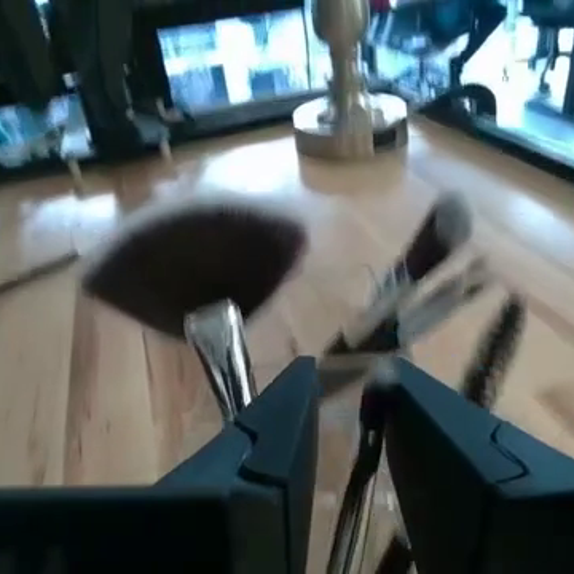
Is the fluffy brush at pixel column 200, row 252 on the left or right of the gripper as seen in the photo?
left
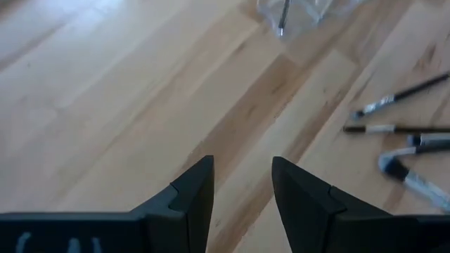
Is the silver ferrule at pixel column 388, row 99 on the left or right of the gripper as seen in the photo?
right
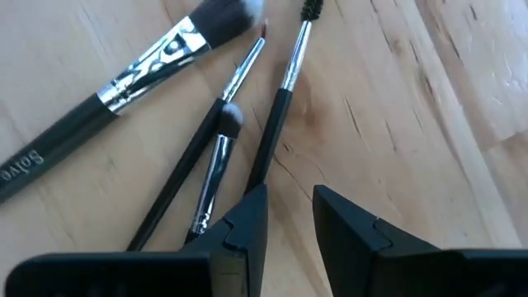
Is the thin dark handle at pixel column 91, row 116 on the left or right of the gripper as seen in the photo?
left
